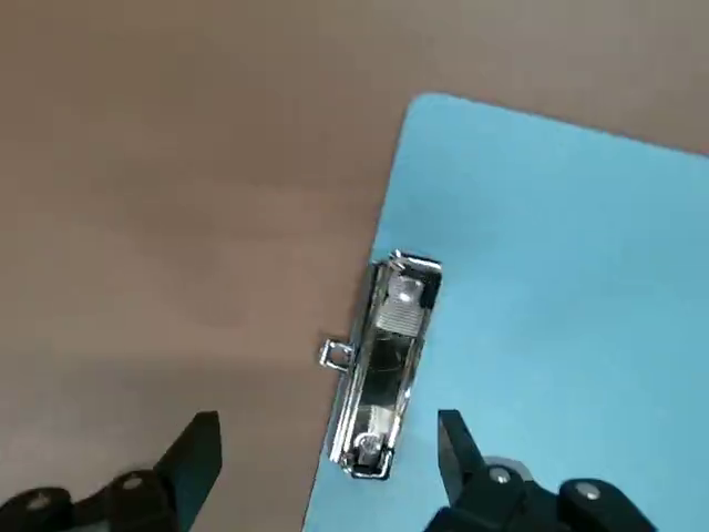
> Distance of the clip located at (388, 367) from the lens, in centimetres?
17.4 centimetres.
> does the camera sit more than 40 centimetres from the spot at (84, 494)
No.
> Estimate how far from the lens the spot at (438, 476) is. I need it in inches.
7.4 inches.
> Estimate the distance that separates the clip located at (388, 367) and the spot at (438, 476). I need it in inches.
2.3 inches.
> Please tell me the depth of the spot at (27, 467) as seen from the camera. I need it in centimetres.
19.3 centimetres.
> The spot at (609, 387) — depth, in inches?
7.0 inches.
